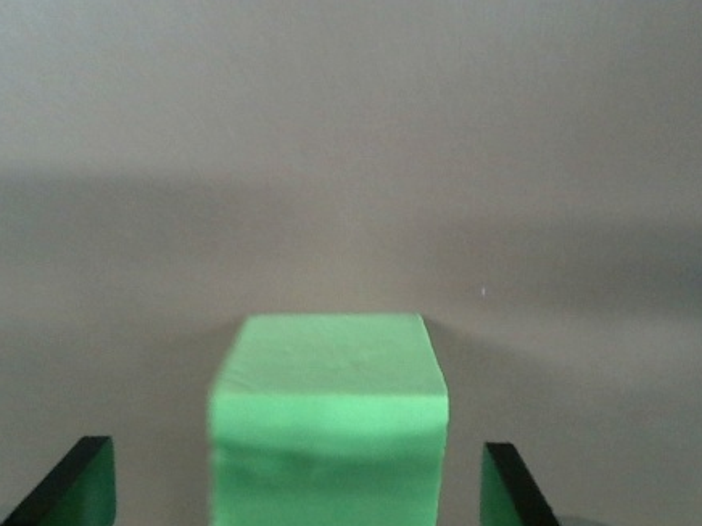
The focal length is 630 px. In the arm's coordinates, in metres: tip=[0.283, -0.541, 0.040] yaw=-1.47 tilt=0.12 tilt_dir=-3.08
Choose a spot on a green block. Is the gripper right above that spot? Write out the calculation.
Green block: at (327, 415)
Where the gripper would land: (299, 472)
Gap right in the image ≈ 0.008 m
Gap up in the image ≈ 0.023 m
Image right, in the arm's axes = (cos(yaw), sin(yaw)) = (cos(-1.47), sin(-1.47)) = (0.101, -0.995)
Image up, in the arm's axes = (-sin(yaw), cos(yaw)) = (0.995, 0.101)
Move = gap right · image right + gap up · image up = 0.008 · (0.101, -0.995) + 0.023 · (0.995, 0.101) = (0.024, -0.006) m
Target = tip + move = (0.283, -0.541) + (0.024, -0.006) = (0.307, -0.547) m
Distance to move = √(0.024² + (-0.006)²) = 0.025 m
Lined up (within 0.02 m)? 0.025 ≥ 0.02, so no
